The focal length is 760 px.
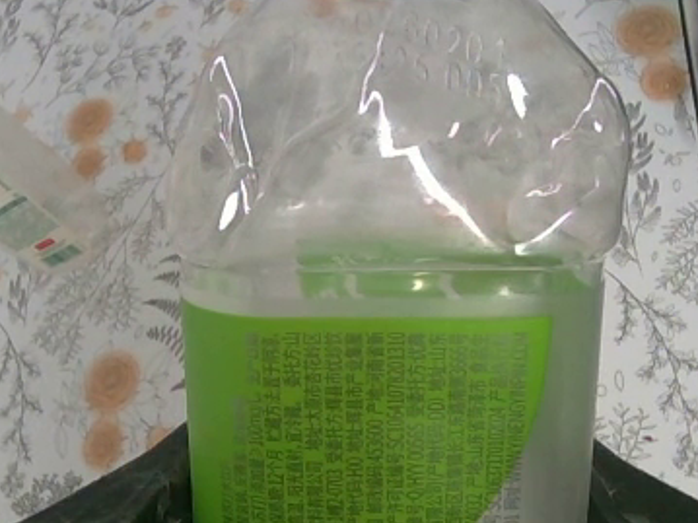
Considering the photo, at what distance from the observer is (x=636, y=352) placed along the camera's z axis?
0.404m

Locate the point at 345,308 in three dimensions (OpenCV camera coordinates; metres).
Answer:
(0.000, 0.005, 0.078)

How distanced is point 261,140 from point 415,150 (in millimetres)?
17

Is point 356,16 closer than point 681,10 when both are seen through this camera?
Yes

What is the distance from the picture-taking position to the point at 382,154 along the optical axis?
0.081 m

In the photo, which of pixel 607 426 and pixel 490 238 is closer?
pixel 490 238

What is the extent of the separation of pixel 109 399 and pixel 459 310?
1.472ft

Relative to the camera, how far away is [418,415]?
0.258 ft

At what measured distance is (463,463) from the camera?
0.079 metres

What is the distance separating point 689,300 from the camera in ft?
1.342

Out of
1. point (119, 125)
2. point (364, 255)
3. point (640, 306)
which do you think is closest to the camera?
point (364, 255)

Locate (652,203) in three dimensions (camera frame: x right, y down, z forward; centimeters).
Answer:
(17.7, -3.4, 43.9)

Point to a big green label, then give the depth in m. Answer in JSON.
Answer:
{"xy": [387, 434], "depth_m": 0.079}

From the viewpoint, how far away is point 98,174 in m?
0.572

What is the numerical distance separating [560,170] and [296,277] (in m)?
0.031

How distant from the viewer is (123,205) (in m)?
0.553

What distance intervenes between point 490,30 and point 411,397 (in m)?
0.043

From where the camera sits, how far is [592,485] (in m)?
0.095
